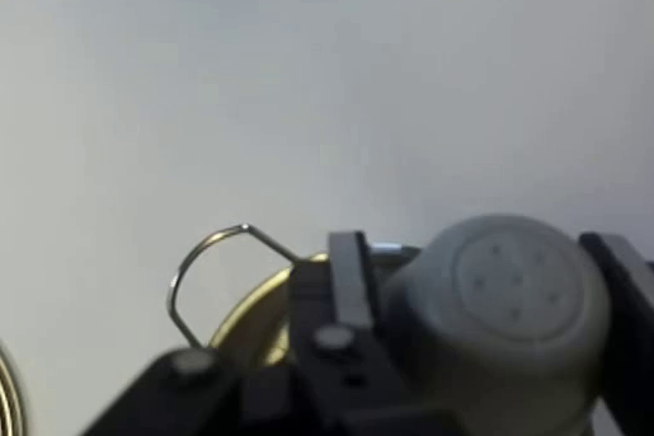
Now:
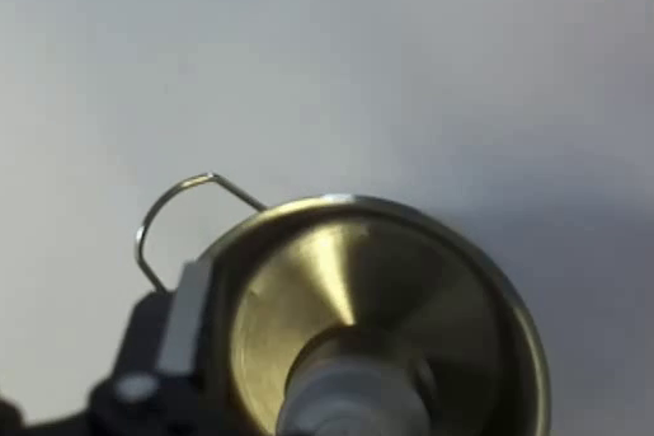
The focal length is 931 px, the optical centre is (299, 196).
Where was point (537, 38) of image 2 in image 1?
[614, 112]
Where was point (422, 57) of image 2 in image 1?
[495, 117]
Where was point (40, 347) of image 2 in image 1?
[74, 363]
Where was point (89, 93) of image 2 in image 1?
[156, 113]
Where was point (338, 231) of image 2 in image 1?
moved
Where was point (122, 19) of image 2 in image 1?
[198, 44]
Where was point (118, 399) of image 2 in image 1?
on the gripper
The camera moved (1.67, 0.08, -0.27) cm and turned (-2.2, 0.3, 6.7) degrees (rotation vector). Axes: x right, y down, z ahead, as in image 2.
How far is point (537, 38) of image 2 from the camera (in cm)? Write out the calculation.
Same point in image 1: (614, 112)
Lens distortion: small
With the camera's turn undone = (614, 112) rotated by (2.2, -0.3, -6.7) degrees = (596, 40)
Shift in x = 596 - 537 = 59 px
Pixels from centre = 596 - 299 = 297 px
Depth = (focal length * move right - pixels from centre * move ahead) / shift = (931 * 1.67 - 297 * (-0.27)) / 59 = (1554.77 - (-80.19)) / 59 = 1634.96 / 59 = 27.7 cm
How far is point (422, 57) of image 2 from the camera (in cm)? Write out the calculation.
Same point in image 1: (495, 117)
Lens distortion: small
With the camera's turn undone = (495, 117) rotated by (2.2, -0.3, -6.7) degrees = (478, 59)
Shift in x = 478 - 422 = 56 px
Pixels from centre = 478 - 299 = 179 px
Depth = (focal length * move right - pixels from centre * move ahead) / shift = (931 * 1.67 - 179 * (-0.27)) / 56 = (1554.77 - (-48.33)) / 56 = 1603.1 / 56 = 28.6 cm
